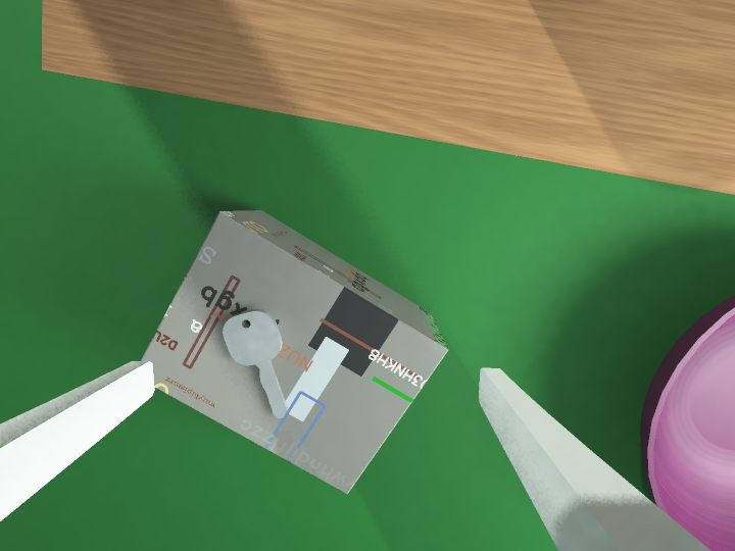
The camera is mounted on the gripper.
Prompt: For this photo, is the box located at column 322, row 358 or the point at column 370, row 110 closer to the camera?
Response: box located at column 322, row 358

Prompt: Work out which of the point at column 690, row 202 and the key located at column 257, row 350 is closer to the camera.
Response: key located at column 257, row 350

Prompt: How far back from the lens is the point at column 533, row 289? Answer in metres.
Response: 0.223

Prompt: Not the pixel distance, the real one: how far is the key located at column 257, row 350 from the point at column 714, row 203? Answer in metres.
Response: 0.264

Prompt: What's the camera depth reading for the point at column 509, row 467? Answer in metres.
Response: 0.245

Prompt: distance camera the point at column 714, row 203
Answer in metres.
Response: 0.211

